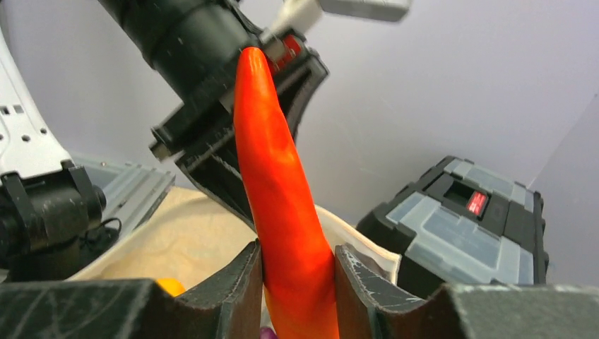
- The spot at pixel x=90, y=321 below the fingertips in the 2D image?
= yes
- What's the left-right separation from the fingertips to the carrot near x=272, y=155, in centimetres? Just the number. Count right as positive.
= -1.0
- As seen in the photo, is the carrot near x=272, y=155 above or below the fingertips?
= above
